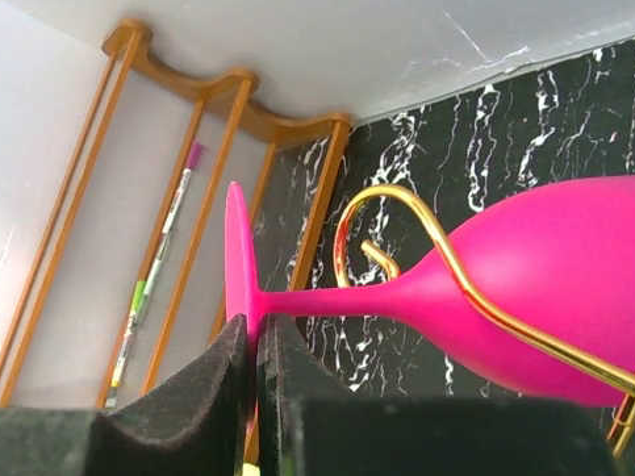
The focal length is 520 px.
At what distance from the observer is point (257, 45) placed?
0.619 m

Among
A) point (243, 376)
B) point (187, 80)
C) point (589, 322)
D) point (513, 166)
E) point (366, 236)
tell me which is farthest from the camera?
point (187, 80)

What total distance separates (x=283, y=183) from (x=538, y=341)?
0.650 meters

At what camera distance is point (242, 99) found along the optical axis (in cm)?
64.9

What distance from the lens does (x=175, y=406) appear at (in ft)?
0.261

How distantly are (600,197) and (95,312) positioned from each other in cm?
64.4

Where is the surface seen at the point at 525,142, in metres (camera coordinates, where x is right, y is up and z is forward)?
(0.193, 0.088, 0.498)

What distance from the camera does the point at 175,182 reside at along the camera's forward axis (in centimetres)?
72.1

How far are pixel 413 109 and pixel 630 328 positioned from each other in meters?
0.509

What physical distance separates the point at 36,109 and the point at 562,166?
23.59 inches

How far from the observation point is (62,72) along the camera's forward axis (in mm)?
656

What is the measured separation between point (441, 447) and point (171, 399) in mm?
62

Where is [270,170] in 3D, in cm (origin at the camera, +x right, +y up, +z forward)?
(-7.5, 10.6, 81.7)

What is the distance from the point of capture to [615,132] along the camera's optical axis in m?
0.439

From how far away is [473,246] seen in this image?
16.6 cm

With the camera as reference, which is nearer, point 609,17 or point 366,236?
point 609,17

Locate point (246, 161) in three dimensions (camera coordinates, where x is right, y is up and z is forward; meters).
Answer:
(-0.112, 0.120, 0.811)

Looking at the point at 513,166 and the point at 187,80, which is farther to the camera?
the point at 187,80

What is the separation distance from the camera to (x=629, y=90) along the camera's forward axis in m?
0.443

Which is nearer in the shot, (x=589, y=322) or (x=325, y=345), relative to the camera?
(x=589, y=322)

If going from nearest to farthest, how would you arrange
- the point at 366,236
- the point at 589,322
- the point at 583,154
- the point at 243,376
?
the point at 243,376 < the point at 589,322 < the point at 583,154 < the point at 366,236

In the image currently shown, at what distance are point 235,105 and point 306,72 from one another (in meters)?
0.096

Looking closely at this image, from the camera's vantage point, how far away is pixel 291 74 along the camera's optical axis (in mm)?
658
